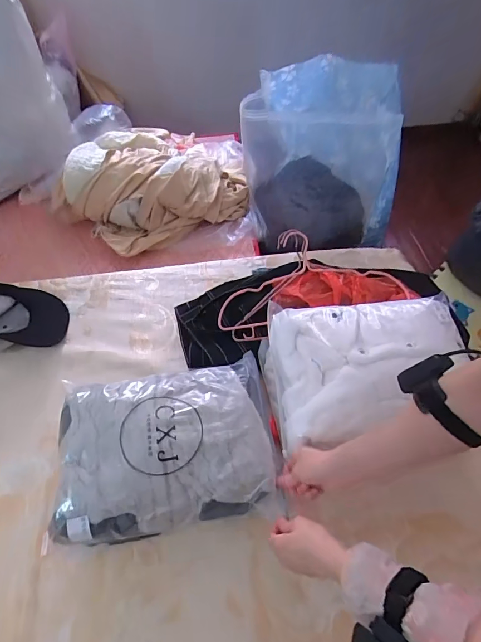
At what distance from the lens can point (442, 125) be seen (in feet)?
7.555

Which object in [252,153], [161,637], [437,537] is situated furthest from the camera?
[252,153]

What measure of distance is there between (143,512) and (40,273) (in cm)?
88.0

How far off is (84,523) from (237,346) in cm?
42.1

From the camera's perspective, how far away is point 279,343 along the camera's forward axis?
0.737 meters

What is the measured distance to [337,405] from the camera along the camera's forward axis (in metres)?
0.646

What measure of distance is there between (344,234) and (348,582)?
0.944 metres

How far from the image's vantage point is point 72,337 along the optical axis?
0.896 m

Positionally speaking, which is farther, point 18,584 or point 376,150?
point 376,150

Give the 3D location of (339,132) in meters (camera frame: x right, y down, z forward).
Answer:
(0.346, -0.654, 1.290)

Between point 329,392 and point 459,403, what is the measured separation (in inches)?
10.04

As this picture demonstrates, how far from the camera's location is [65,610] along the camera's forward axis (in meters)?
0.611

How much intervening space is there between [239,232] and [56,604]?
101.6 centimetres

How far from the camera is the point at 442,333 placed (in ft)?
2.231

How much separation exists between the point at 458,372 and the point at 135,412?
0.477m

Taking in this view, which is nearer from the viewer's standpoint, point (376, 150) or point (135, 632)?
point (135, 632)

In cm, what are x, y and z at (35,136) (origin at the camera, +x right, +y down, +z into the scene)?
(-74.8, -67.5, 135.5)

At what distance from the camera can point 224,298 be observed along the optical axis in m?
0.861

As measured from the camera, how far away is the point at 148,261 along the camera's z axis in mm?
1217

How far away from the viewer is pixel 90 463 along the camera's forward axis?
22.65 inches

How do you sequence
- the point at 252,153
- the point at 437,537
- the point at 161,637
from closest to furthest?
the point at 161,637, the point at 437,537, the point at 252,153

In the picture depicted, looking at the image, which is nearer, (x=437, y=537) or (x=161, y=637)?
(x=161, y=637)

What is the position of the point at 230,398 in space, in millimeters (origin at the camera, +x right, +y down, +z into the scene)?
(-17, 136, 651)
